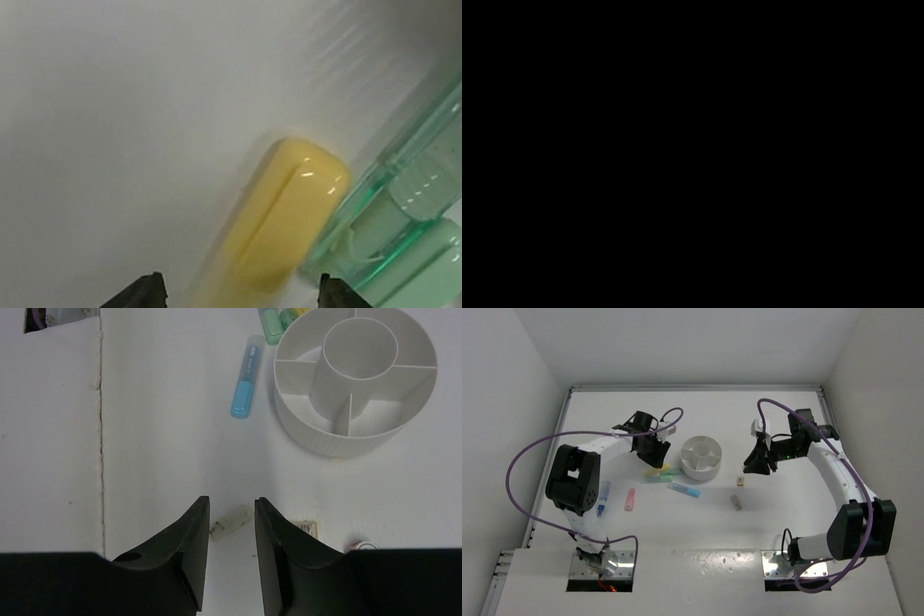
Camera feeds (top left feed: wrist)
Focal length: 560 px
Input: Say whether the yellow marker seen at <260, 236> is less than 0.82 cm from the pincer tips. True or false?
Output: false
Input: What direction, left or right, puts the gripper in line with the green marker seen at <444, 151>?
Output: right
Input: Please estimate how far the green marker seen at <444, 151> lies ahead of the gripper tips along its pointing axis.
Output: 3.6 cm
